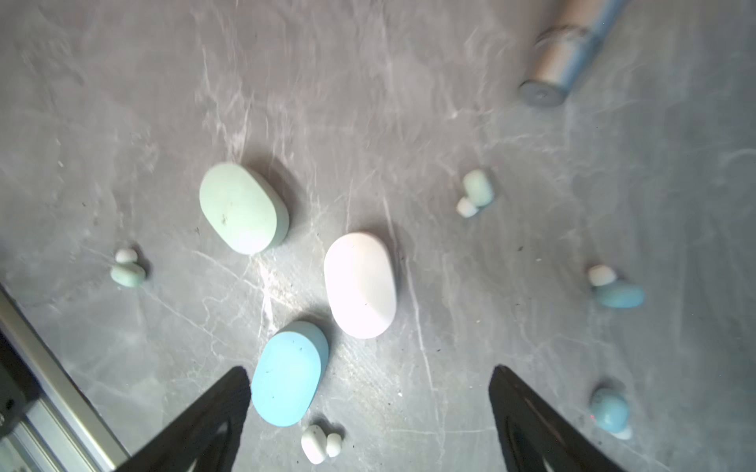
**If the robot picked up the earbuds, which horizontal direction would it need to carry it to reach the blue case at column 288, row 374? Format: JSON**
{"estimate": "left"}

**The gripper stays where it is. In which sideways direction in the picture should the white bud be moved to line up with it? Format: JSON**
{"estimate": "right"}

